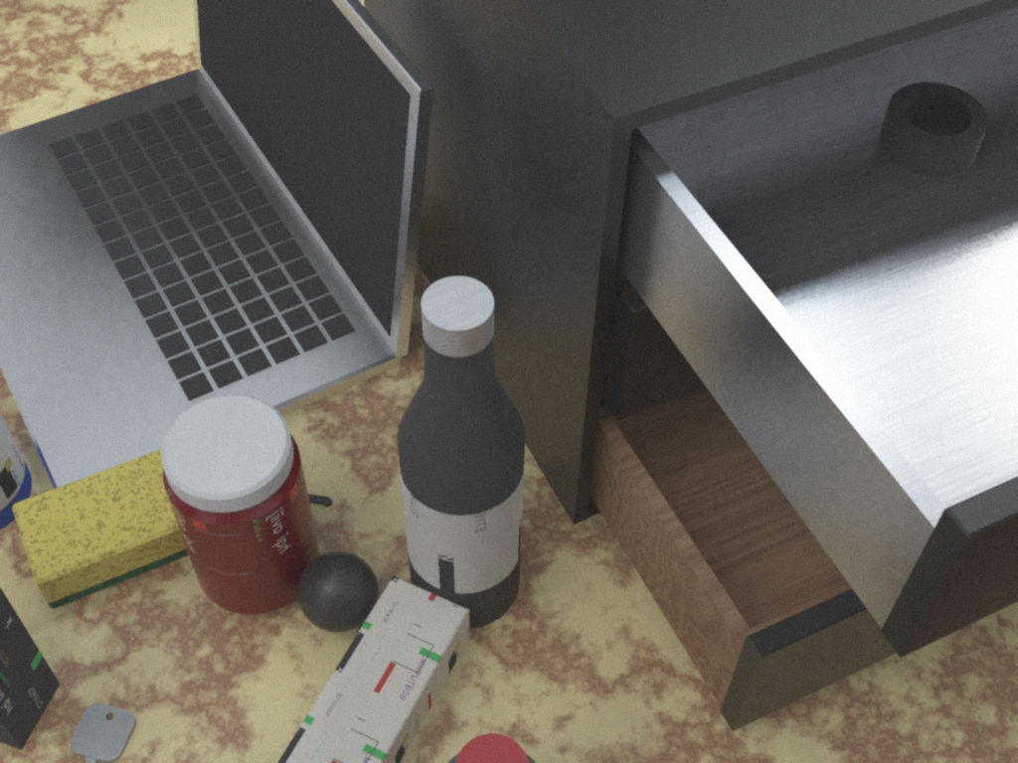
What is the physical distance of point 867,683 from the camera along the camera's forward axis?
0.67 m

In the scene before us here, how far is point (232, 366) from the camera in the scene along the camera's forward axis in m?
0.78

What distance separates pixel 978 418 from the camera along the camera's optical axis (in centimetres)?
52.3

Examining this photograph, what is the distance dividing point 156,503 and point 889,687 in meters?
0.41

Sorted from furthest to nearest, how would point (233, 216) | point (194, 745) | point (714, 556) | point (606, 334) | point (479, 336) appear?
point (233, 216), point (714, 556), point (194, 745), point (606, 334), point (479, 336)

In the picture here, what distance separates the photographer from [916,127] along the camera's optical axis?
605mm

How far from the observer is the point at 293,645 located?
2.227 ft

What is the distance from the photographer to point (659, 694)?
664 mm

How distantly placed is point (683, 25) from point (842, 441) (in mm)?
195

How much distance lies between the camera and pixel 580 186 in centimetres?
54.8

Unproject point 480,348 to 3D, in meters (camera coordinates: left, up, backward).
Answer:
(0.012, 0.014, -0.527)

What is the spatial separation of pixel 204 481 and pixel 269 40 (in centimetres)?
33.1

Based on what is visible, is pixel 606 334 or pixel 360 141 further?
pixel 360 141

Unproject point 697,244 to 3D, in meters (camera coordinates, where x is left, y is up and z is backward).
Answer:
(-0.074, 0.054, -0.498)

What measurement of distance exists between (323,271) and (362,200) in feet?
0.30

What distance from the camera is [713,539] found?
0.71 m

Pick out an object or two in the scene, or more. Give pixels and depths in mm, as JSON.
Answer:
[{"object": "sponge", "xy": [99, 530], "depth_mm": 686}, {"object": "jar", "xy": [240, 502], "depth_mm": 603}]

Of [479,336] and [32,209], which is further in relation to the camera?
[32,209]
